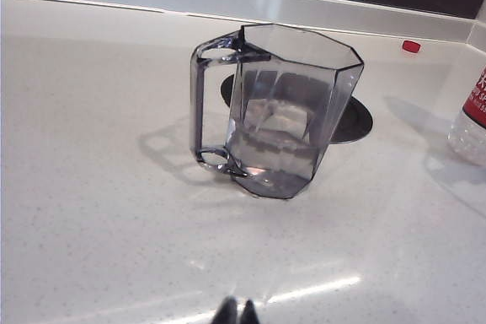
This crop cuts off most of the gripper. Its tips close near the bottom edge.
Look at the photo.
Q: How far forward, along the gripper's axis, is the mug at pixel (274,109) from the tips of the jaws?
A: About 6.2 inches along the axis.
